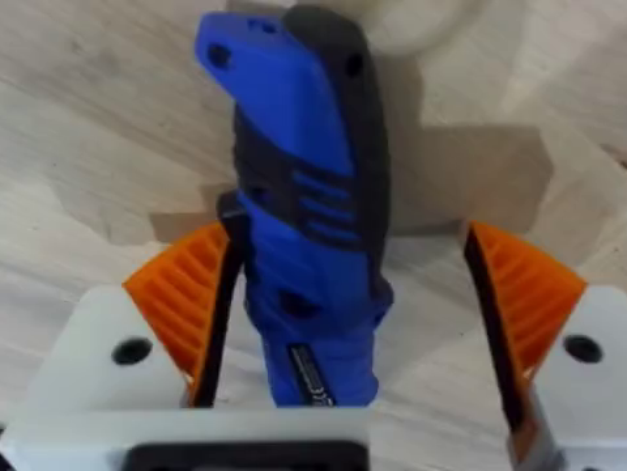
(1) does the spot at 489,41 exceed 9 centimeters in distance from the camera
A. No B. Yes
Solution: B
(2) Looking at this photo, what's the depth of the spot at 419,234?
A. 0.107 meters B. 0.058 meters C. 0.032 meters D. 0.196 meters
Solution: D
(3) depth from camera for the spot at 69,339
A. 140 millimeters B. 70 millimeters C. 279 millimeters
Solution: A
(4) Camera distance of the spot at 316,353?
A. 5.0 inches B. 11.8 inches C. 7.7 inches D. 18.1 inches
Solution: C
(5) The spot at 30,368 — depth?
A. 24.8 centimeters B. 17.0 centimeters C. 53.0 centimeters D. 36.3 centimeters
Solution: A
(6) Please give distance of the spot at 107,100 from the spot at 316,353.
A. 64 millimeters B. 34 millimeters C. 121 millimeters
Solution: C
